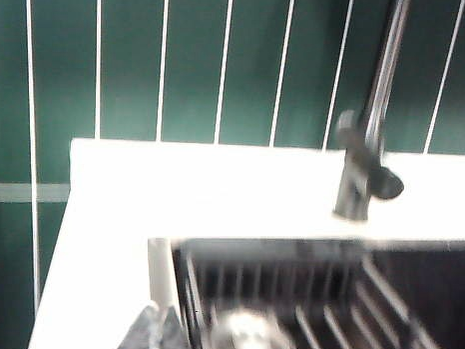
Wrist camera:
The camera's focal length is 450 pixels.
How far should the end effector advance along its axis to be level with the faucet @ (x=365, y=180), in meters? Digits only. 0.349
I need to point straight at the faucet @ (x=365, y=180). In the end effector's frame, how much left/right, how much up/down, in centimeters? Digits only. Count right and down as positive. [+18.2, +19.8]
